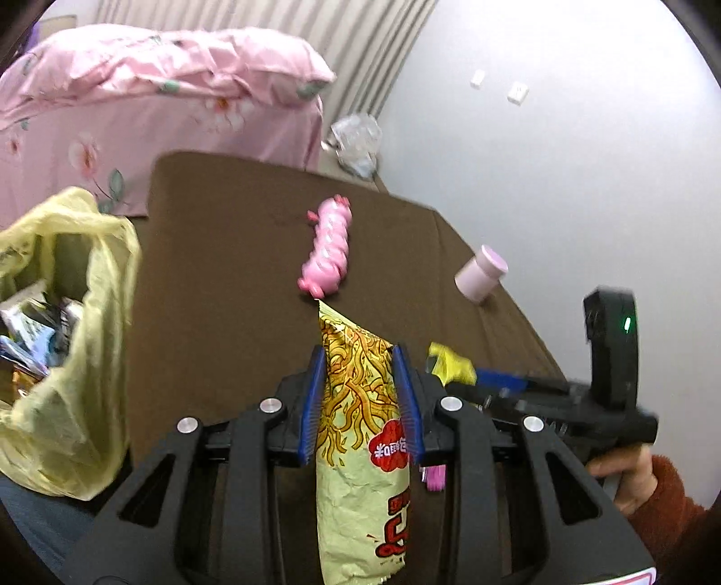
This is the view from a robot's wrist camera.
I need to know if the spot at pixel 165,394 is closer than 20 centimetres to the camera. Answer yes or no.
Yes.
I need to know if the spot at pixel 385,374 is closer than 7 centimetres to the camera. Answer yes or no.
No.
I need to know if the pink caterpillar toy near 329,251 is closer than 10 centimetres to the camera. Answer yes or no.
No.
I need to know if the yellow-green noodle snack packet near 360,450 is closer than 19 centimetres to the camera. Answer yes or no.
Yes.
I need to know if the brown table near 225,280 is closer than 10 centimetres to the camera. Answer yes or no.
No.
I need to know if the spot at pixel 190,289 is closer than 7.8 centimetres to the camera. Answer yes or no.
No.
